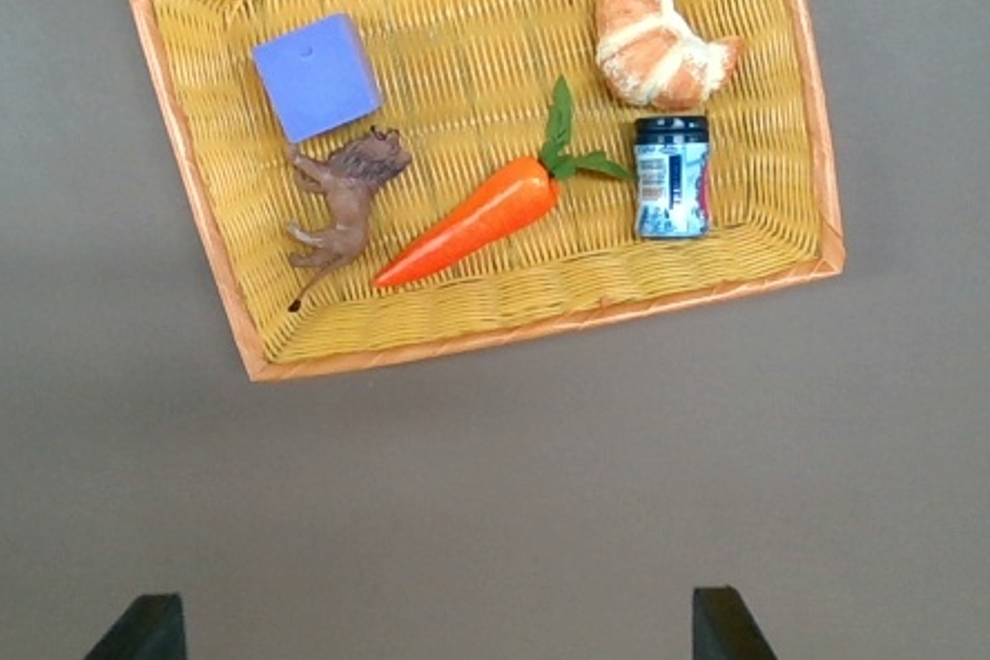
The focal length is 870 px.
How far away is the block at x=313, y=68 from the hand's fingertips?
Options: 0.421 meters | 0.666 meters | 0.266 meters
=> 0.421 meters
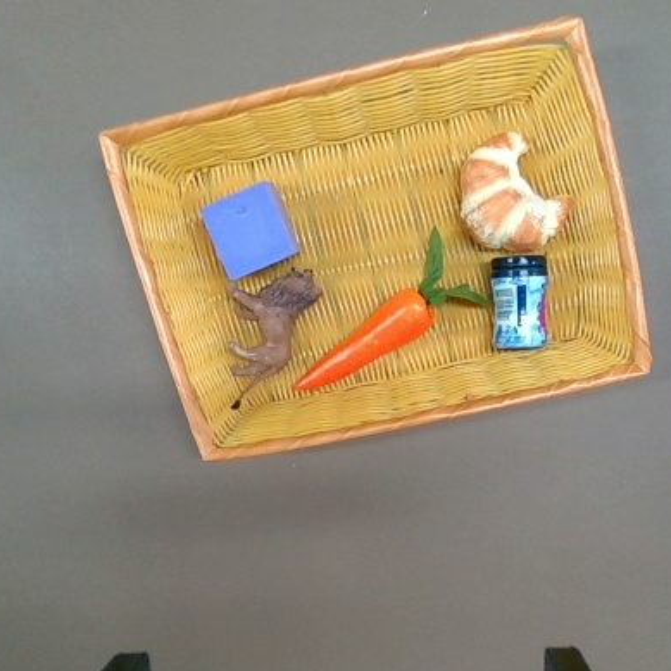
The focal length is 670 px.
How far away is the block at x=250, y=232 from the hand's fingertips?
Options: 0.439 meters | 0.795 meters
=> 0.439 meters
